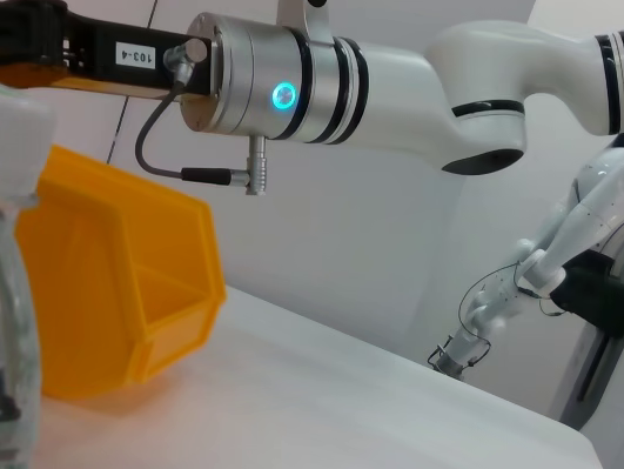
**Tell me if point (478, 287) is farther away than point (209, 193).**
yes

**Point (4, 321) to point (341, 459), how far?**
364 millimetres

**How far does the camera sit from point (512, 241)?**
2420 millimetres

